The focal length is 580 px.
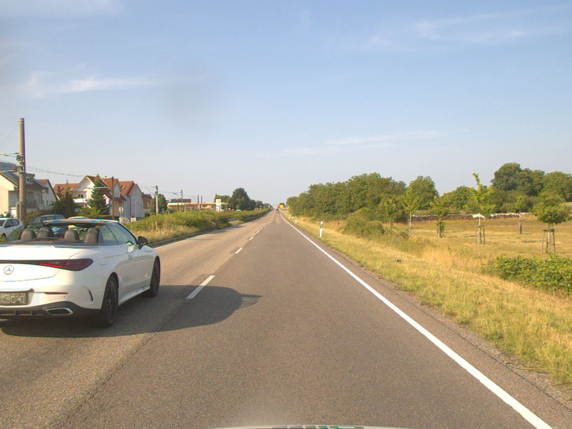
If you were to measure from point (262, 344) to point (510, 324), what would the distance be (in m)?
3.32

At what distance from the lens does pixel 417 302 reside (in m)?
10.6

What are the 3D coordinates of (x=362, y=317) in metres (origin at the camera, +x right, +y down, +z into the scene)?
(1.16, 1.49, 8.77)

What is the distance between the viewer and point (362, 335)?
24.5 feet

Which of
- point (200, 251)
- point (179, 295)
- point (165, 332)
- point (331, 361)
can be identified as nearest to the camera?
point (331, 361)

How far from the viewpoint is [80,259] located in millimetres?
6788

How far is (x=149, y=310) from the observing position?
9277 millimetres

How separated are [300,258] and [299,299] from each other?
9323 millimetres

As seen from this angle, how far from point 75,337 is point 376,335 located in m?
3.65

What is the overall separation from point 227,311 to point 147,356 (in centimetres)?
309

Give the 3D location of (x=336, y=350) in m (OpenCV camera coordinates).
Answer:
(0.58, 1.48, 6.61)

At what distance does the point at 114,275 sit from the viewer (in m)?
7.80

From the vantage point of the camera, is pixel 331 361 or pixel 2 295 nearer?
pixel 2 295

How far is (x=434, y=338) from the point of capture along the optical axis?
24.1 ft

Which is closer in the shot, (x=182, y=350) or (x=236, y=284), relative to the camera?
(x=182, y=350)

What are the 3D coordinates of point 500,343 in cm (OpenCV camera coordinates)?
(269, 154, 723)

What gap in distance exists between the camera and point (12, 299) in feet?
18.4

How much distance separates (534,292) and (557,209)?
21.8 metres

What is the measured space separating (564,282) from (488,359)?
29.0ft

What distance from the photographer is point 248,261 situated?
61.9 feet

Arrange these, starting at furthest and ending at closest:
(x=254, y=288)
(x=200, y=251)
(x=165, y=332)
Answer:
(x=200, y=251), (x=254, y=288), (x=165, y=332)

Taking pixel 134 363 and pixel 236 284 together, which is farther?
pixel 236 284

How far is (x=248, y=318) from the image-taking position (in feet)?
27.7
